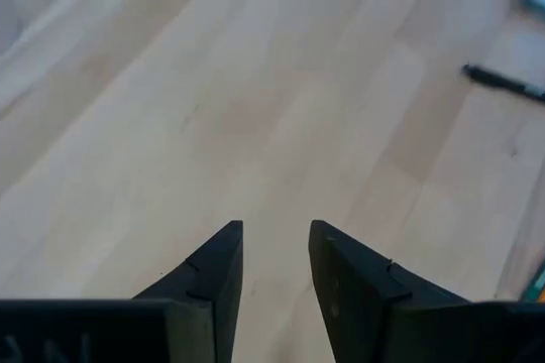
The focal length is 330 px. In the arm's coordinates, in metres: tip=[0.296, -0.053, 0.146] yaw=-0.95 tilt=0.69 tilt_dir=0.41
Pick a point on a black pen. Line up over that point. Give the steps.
Black pen: at (486, 77)
Where the gripper would land: (227, 272)
Gap right in the picture ~ 0.263 m
Gap up in the picture ~ 0.194 m
Picture right, in the arm's axes = (cos(yaw), sin(yaw)) = (cos(-0.95), sin(-0.95)) = (0.582, -0.813)
Picture up, in the arm's axes = (-sin(yaw), cos(yaw)) = (0.813, 0.582)
Move = gap right * picture right + gap up * picture up = 0.263 * (0.582, -0.813) + 0.194 * (0.813, 0.582) = (0.311, -0.101) m
Target = tip + move = (0.296, -0.053) + (0.311, -0.101) = (0.607, -0.154) m
Distance to move = sqrt(0.311**2 + (-0.101)**2) = 0.327 m
Already lined up (within 0.02 m)? 0.327 >= 0.02, so no
